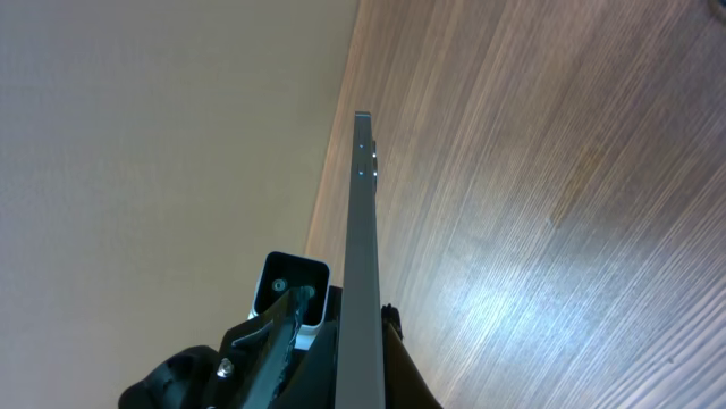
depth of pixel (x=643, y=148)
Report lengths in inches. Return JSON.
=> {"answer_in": 12.8}
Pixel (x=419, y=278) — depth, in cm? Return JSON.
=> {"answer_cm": 54.3}
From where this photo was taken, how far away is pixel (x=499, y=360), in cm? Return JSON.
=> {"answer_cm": 46.0}
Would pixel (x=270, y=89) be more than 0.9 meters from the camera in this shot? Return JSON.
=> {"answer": false}
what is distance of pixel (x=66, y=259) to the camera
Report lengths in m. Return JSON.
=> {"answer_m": 0.467}
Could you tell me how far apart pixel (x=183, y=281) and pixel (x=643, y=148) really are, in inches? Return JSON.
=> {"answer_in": 25.0}
